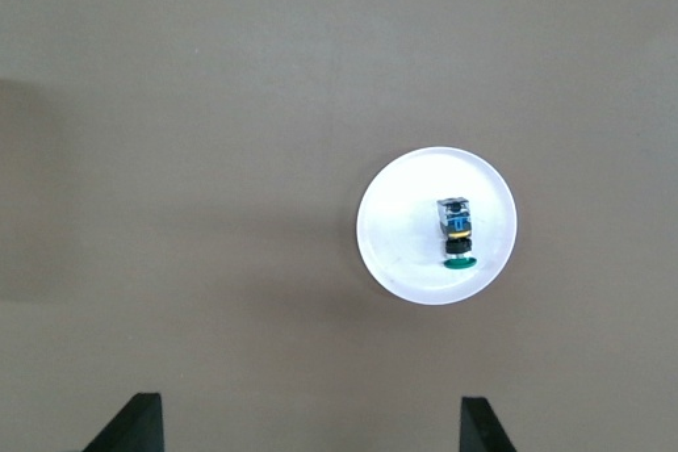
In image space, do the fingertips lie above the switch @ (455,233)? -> no
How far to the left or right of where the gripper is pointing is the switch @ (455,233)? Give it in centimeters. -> 13.2 centimeters right
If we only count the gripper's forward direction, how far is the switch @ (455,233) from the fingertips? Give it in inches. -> 16.0 inches
